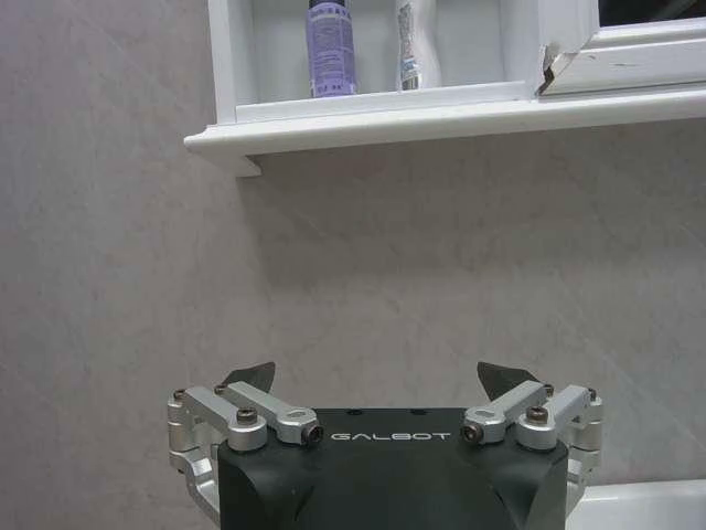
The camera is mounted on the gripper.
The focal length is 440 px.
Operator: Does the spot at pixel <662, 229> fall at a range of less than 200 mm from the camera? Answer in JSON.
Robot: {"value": false}
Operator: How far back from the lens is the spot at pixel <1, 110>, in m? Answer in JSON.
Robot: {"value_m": 0.501}
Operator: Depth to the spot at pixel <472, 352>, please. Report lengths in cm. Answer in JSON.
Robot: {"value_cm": 48.0}
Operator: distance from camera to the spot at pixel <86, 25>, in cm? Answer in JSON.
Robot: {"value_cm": 49.3}
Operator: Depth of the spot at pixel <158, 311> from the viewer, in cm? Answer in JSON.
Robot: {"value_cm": 49.7}
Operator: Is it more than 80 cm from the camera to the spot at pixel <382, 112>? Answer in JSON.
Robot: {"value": false}
